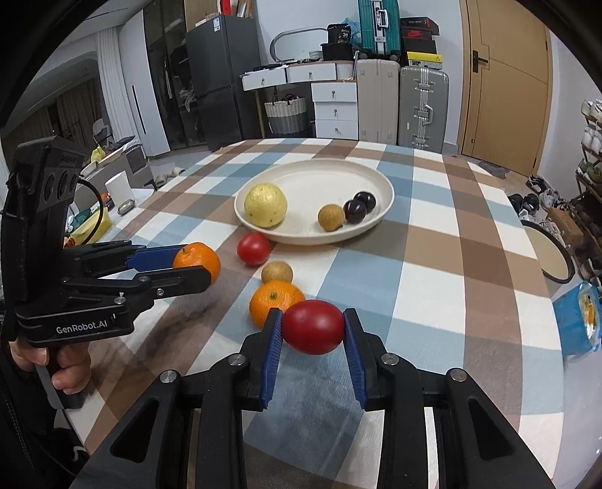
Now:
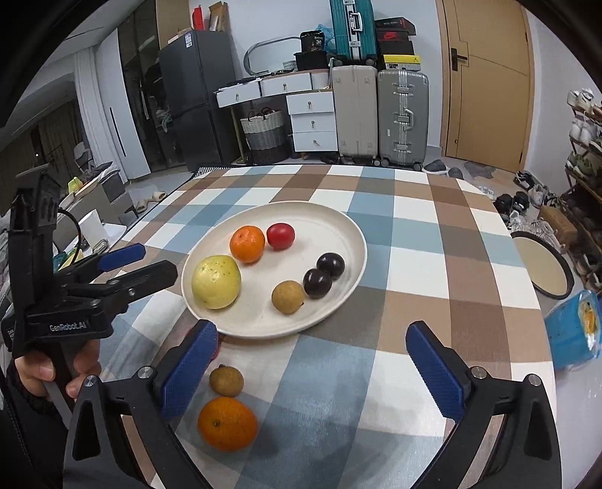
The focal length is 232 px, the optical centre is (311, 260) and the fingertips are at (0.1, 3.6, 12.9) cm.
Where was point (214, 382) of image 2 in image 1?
[269, 270]
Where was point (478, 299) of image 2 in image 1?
[483, 241]
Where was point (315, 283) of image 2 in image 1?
[353, 210]
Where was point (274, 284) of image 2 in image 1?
[319, 207]
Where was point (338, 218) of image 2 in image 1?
[369, 172]
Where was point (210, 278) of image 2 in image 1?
[263, 197]
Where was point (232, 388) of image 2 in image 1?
[285, 275]
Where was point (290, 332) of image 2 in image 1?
[333, 242]
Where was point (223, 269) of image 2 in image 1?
[275, 192]
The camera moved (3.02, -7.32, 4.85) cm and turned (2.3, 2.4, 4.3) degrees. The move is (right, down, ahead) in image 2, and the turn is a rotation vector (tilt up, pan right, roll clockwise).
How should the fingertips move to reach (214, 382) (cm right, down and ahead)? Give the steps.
Same point in image 1: (269, 270)
Lens distortion: too large to triangulate
Depth by eye ≈ 14.9 cm
Right of the camera ≈ -7.5 cm
Down from the camera ≈ 9.4 cm
From the fingertips = (right, down, depth) − fingertips = (-7.5, 9.4, 14.9) − (0.1, 3.6, 12.9) = (-7.6, 5.8, 2.0) cm
Is that point where the fingertips would close? no
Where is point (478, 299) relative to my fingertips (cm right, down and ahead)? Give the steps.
Same point in image 1: (483, 241)
Lens distortion: too large to triangulate
Depth by eye ≈ 19.9 cm
Right of the camera ≈ 17.9 cm
Down from the camera ≈ 4.2 cm
From the fingertips = (right, down, depth) − fingertips = (17.9, 4.2, 19.9) − (0.1, 3.6, 12.9) = (17.8, 0.6, 7.0) cm
Is that point where the fingertips would close? no
